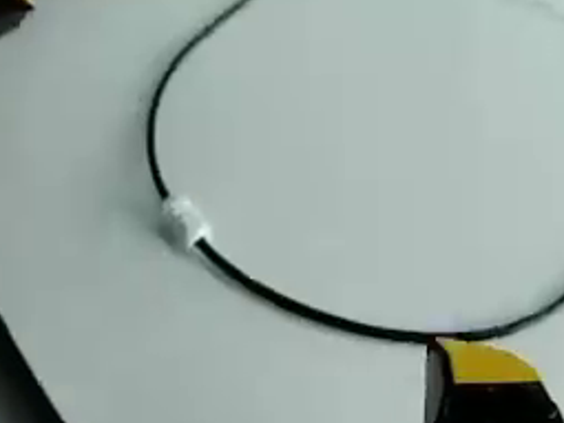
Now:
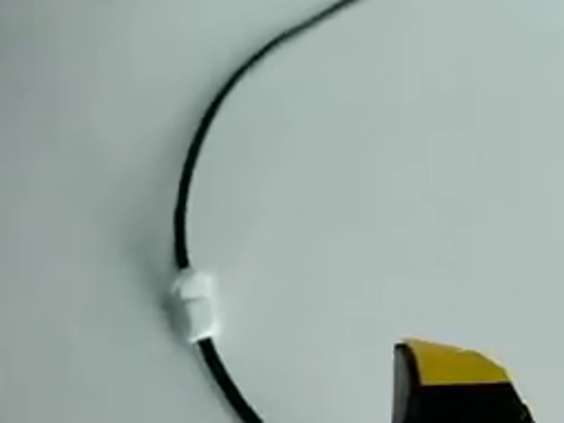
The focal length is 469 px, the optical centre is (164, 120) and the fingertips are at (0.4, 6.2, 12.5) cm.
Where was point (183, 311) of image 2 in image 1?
[178, 227]
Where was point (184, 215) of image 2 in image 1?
[157, 164]
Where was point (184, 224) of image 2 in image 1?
[158, 170]
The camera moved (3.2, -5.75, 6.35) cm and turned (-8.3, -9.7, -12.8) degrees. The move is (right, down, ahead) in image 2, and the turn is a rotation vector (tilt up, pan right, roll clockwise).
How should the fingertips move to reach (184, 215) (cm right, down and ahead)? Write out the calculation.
Same point in image 1: (157, 164)
Lens distortion: small
Corrected for the turn = (157, 164) rotated by (8.3, 9.7, 12.8) degrees = (234, 103)
Parallax in y = 103 - 215 = -112 px
Pixels from centre = 103 - 120 = -17 px
Depth = (focal length * move down - pixels from centre * move ahead) / parallax = (469 * (-5.75) - (-17) * 6.35) / (-112) = (-2696.75 - (-107.95)) / (-112) = -2588.8 / (-112) = 23.1 cm
Right of the camera = (x - centre x) * depth / focal length = (184 - 164) * 23.1 / 469 = 1.0 cm
Down from the camera = (y - centre y) * depth / focal length = (215 - 120) * 23.1 / 469 = 4.7 cm
Offset = (right, down, depth) - fingertips = (1.0, 4.7, 23.1) - (0.4, 6.2, 12.5) = (0.6, -1.5, 10.6) cm
Would the fingertips close on that exact spot? no
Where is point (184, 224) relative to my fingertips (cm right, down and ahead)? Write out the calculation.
Same point in image 1: (158, 170)
Lens distortion: small
Corrected for the turn = (158, 170) rotated by (8.3, 9.7, 12.8) degrees = (234, 109)
Parallax in y = 109 - 224 = -115 px
Pixels from centre = 109 - 120 = -11 px
Depth = (focal length * move down - pixels from centre * move ahead) / parallax = (469 * (-5.75) - (-11) * 6.35) / (-115) = (-2696.75 - (-69.85)) / (-115) = -2626.9 / (-115) = 22.8 cm
Right of the camera = (x - centre x) * depth / focal length = (184 - 164) * 22.8 / 469 = 1.0 cm
Down from the camera = (y - centre y) * depth / focal length = (224 - 120) * 22.8 / 469 = 5.1 cm
Offset = (right, down, depth) - fingertips = (1.0, 5.1, 22.8) - (0.4, 6.2, 12.5) = (0.6, -1.1, 10.3) cm
Would the fingertips close on that exact spot? no
